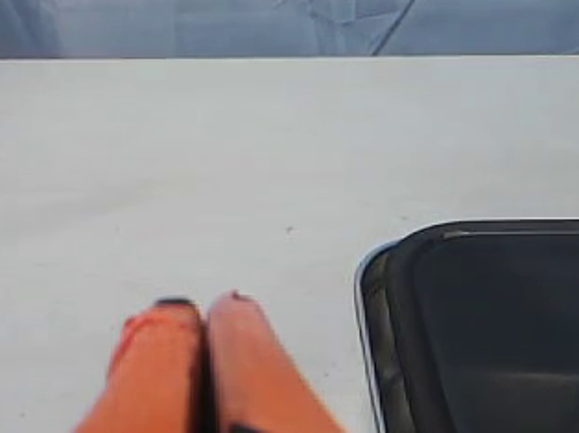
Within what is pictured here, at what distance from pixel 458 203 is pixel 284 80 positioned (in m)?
0.185

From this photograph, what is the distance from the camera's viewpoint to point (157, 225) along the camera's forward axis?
494 millimetres

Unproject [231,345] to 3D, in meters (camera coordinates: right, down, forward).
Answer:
(-0.007, 0.014, 0.102)

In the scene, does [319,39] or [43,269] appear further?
[319,39]

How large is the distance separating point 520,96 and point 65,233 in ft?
1.122

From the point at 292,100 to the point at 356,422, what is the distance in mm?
297

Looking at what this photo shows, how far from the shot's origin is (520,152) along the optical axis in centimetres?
58.7

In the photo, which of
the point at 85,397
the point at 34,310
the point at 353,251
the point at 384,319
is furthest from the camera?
the point at 353,251

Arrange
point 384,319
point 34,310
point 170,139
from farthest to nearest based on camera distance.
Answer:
point 170,139 → point 34,310 → point 384,319

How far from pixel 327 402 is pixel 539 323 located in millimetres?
95

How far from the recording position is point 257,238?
1.607 ft

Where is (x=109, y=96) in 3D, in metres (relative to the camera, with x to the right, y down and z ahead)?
(-0.125, -0.083, 0.622)

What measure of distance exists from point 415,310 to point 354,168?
0.711 ft

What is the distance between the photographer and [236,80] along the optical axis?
655 millimetres

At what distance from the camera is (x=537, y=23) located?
0.801 meters

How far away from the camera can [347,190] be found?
1.757 ft

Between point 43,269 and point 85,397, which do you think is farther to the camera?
point 43,269

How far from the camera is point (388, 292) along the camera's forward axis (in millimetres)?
355

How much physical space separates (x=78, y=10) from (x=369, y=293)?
0.491 meters

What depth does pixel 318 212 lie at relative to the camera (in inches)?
20.29

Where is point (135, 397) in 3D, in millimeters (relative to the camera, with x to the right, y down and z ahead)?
(-15, 18, 91)

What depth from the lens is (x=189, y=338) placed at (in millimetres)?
104
